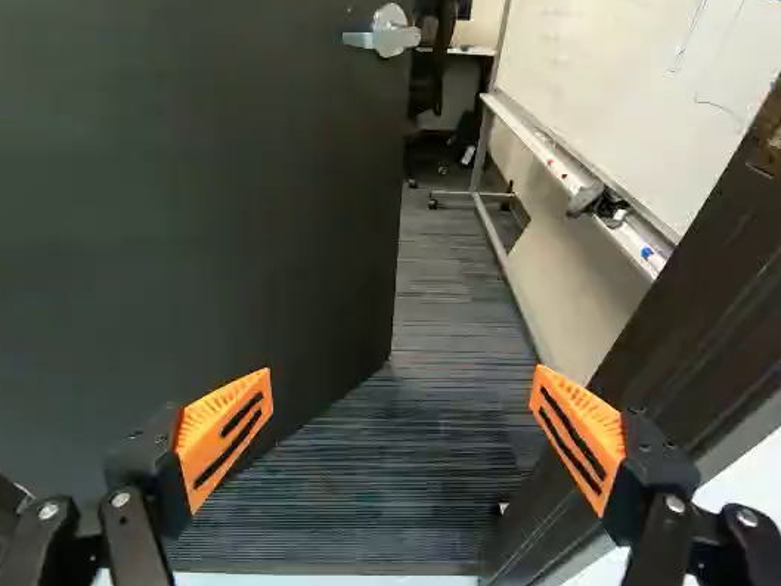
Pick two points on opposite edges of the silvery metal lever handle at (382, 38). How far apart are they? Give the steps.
True size ≈ 6.7 cm
Edges: (372, 23), (394, 55)
Apparent size = √((394 - 372)² + (55 - 23)²) = 39 px
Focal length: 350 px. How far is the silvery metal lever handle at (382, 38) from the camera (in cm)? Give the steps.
Depth = focal length × true size / apparent size = 350 × 6.7 / 39 = 60.1 cm
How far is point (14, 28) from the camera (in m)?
0.35
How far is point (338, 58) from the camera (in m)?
0.61
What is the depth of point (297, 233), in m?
0.73
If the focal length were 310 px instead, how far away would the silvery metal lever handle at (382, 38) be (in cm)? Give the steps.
Depth = focal length × true size / apparent size = 310 × 6.7 / 39 = 53.3 cm
